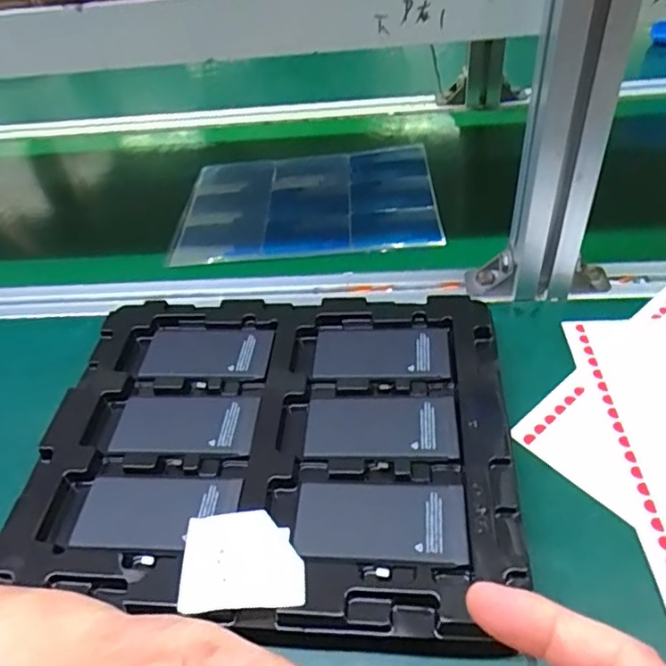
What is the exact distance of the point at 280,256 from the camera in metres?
0.512

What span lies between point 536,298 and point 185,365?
10.45 inches

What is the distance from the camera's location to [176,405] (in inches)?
14.46

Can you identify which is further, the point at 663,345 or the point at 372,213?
the point at 372,213

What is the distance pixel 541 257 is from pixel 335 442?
210mm

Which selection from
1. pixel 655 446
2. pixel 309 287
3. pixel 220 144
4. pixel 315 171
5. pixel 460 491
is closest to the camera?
pixel 460 491

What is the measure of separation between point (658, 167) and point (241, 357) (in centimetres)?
61.0

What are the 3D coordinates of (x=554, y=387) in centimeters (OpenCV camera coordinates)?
(14.6, 3.6, 37.9)

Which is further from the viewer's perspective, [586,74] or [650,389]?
[650,389]

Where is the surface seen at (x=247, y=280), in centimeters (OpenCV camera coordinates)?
(-7.2, -4.4, 48.3)

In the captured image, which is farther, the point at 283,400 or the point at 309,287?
the point at 309,287

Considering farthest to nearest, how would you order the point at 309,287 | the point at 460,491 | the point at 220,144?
the point at 220,144, the point at 309,287, the point at 460,491

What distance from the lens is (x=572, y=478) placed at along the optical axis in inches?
13.10

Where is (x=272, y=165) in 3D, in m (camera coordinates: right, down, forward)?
(-0.065, -0.180, 0.618)

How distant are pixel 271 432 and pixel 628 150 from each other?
0.568 m

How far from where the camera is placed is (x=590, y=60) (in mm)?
321

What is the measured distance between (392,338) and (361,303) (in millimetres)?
43

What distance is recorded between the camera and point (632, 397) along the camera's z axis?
367 mm

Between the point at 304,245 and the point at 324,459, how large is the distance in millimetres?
240

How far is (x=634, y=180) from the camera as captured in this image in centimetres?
71.7

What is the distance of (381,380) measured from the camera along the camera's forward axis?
1.200 feet

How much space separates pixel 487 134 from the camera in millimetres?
687

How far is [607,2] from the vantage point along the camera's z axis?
0.299m
